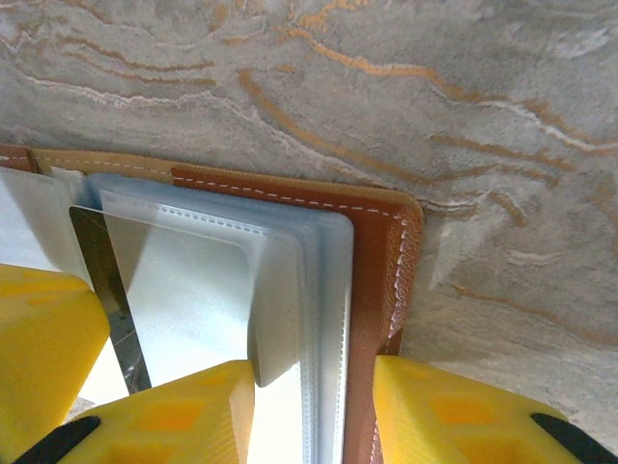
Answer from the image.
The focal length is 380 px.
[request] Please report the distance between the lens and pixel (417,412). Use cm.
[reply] 6.4
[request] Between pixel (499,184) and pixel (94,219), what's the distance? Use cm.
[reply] 9.5
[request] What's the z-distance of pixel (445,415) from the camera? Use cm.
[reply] 7.1
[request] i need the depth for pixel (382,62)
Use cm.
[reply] 6.5
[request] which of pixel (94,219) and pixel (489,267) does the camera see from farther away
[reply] pixel (94,219)
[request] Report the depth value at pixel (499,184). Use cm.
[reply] 6.6
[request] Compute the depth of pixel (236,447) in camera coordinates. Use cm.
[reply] 7.5
